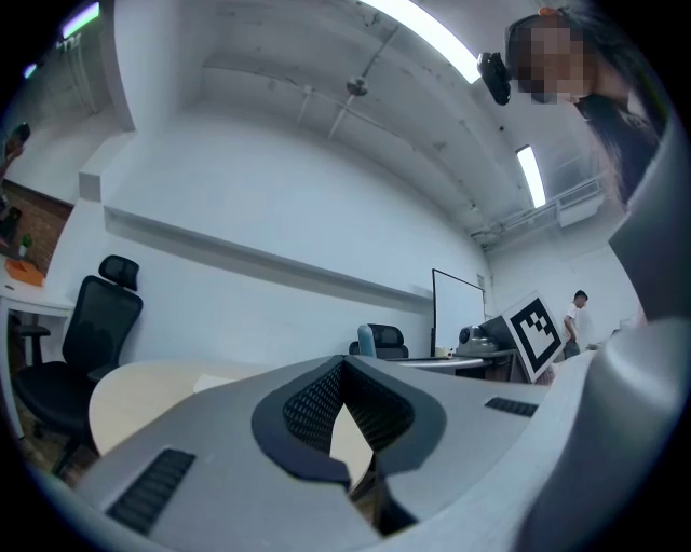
Depth to the spot at x=355, y=176, please. Use feet.
Answer: Roughly 5.3 ft
I'd like the distance from the camera to the spot at x=326, y=164. Use feet.
Answer: Roughly 4.7 ft
How far from the camera would you say the spot at x=270, y=217 is in feet?
Answer: Roughly 3.4 ft
Compute the depth difference, the spot at x=458, y=254 minus the spot at x=343, y=205. Use feet.
Answer: Roughly 3.1 ft
